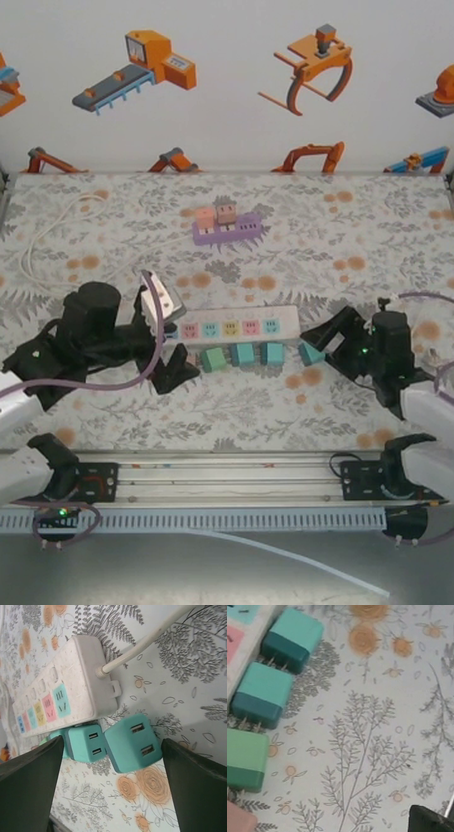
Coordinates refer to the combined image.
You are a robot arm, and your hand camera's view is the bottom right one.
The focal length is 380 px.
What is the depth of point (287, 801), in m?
0.324
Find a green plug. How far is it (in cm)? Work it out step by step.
Location: (240, 760)
Edge pixels: (234, 789), (245, 731)
Apparent size = sqrt((245 - 234)**2 + (789 - 731)**2) = 59 px
True size ~ 4.8 cm
Depth = focal length * true size / apparent size = 380 * 4.8 / 59 = 30.9 cm
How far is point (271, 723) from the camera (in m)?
0.319
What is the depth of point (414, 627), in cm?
37.1
